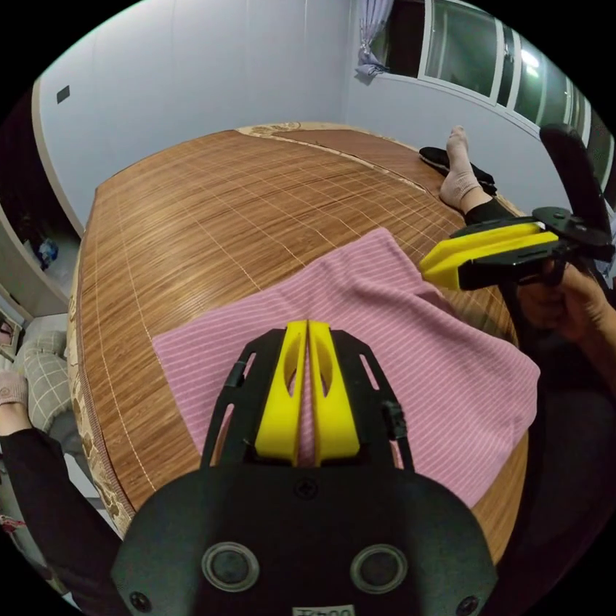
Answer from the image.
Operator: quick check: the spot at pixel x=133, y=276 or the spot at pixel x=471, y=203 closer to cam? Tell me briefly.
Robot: I'd say the spot at pixel x=133, y=276.
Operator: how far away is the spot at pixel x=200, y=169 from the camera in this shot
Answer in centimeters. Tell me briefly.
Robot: The depth is 53.3 centimeters.
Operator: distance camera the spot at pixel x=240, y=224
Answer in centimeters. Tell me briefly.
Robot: Looks like 33.7 centimeters.
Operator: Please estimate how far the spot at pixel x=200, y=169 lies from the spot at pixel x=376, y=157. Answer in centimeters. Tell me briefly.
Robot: Roughly 64.6 centimeters.
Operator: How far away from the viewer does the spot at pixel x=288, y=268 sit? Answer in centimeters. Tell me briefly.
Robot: I'd estimate 28.0 centimeters.
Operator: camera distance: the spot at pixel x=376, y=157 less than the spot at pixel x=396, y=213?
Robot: no
